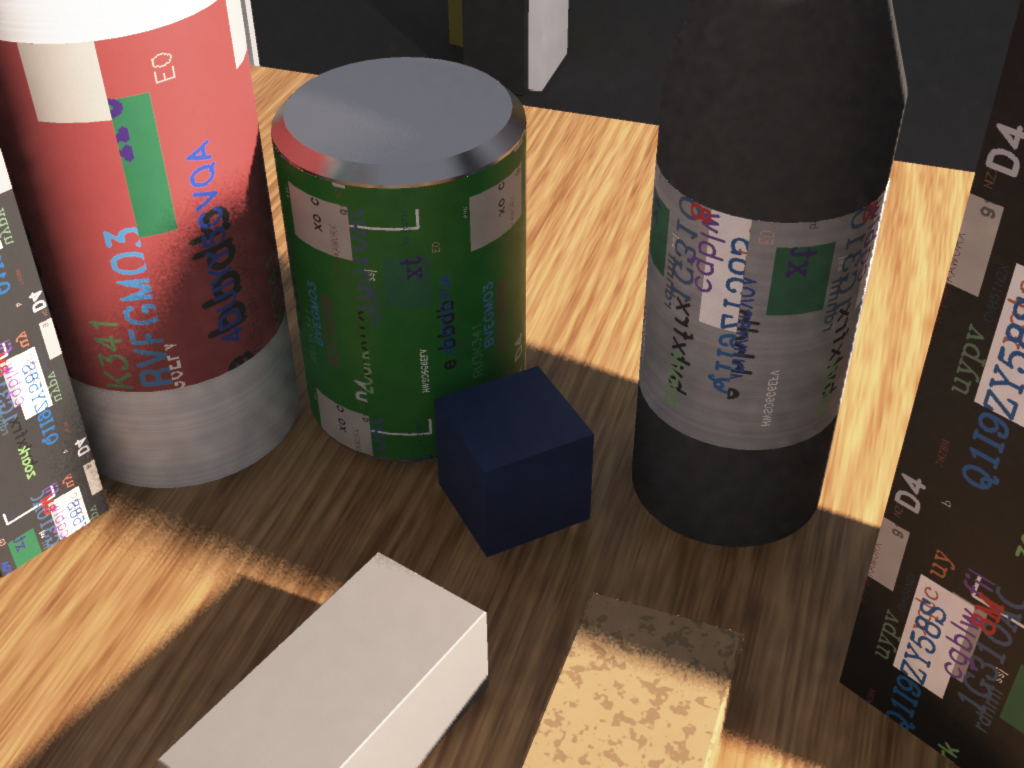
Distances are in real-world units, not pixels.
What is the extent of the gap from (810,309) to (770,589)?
90 millimetres

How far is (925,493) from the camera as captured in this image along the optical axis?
0.282m

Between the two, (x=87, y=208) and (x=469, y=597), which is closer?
(x=87, y=208)

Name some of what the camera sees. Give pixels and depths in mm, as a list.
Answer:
- can (403, 243): 346 mm

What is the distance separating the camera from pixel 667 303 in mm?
336

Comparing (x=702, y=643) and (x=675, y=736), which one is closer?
(x=675, y=736)

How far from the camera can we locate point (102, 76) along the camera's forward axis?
1.007ft

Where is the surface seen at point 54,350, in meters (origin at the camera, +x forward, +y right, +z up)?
(0.346, -0.127, 0.009)

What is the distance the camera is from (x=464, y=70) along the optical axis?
37.7cm

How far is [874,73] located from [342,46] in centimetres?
194.4

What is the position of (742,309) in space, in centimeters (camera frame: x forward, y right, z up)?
(32.0, 5.9, 1.9)

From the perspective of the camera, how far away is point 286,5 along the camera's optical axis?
7.417 ft

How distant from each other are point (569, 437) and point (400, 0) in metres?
2.056

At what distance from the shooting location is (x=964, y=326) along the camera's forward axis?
254 millimetres

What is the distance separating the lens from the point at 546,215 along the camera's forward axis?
0.519 metres

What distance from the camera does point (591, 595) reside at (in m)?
0.335

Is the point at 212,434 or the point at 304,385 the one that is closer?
the point at 212,434

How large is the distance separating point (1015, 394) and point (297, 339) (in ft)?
0.894
